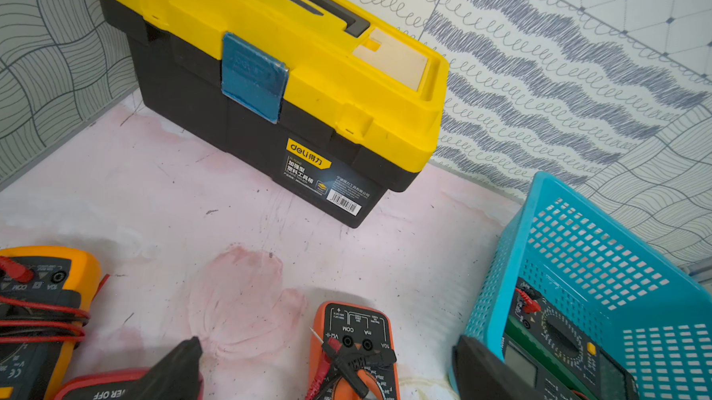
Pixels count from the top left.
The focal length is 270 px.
- Going by the picture, should the yellow multimeter located at (x=22, y=364) be shifted right or left to make it less off-centre?
- right
- Using column numbers that increase to the right, is the column of the yellow multimeter located at (x=22, y=364) the smaller number compared with the orange multimeter located at (x=356, y=324)?
- yes
- If a background remover erased everything farther away than the nearer of the yellow multimeter located at (x=22, y=364) and the orange multimeter located at (x=356, y=324), would the yellow multimeter located at (x=22, y=364) be erased?
- no
